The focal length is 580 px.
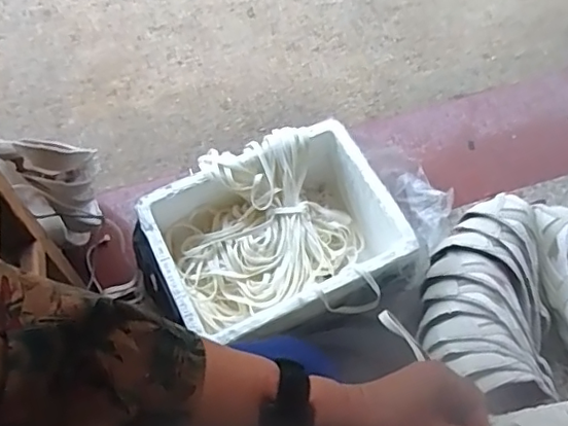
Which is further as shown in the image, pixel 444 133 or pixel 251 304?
pixel 444 133

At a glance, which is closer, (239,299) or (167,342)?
(167,342)

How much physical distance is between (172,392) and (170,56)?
1019 millimetres

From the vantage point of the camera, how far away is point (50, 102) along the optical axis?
3.899ft

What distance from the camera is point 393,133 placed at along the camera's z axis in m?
1.09

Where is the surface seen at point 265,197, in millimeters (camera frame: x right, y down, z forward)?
(-27, -24, 887)

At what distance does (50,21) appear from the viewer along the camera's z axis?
131.6 cm

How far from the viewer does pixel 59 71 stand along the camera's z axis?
1.22 metres

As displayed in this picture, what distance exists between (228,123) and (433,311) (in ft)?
1.79

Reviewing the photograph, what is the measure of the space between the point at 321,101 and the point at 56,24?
635 millimetres

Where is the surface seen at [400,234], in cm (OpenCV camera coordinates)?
(16.6, 3.0, 83.0)

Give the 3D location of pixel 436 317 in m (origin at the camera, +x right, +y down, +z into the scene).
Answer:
(0.216, 0.148, 0.826)

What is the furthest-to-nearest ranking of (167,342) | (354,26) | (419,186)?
(354,26), (419,186), (167,342)

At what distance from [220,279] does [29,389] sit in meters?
0.58

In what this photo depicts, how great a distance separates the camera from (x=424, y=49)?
1251 mm

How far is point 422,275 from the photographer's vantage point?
0.87 m

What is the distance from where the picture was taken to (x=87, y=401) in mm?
330

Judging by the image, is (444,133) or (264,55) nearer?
(444,133)

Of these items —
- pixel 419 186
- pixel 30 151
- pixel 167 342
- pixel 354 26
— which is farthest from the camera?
pixel 354 26

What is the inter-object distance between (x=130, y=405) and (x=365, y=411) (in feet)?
0.50

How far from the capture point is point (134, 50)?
4.090 feet

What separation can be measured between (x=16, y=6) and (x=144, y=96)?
46.1 centimetres

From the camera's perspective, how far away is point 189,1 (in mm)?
1358
